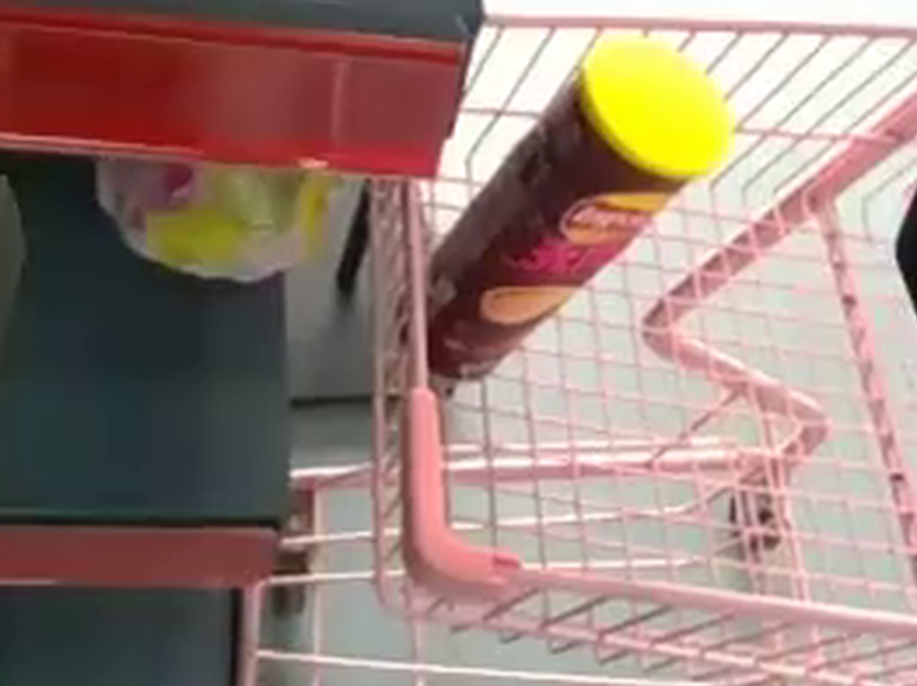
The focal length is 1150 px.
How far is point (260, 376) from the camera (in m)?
0.674
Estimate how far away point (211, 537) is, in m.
0.629
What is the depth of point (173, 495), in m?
0.631
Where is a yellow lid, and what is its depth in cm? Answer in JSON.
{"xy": [656, 106], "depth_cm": 44.4}
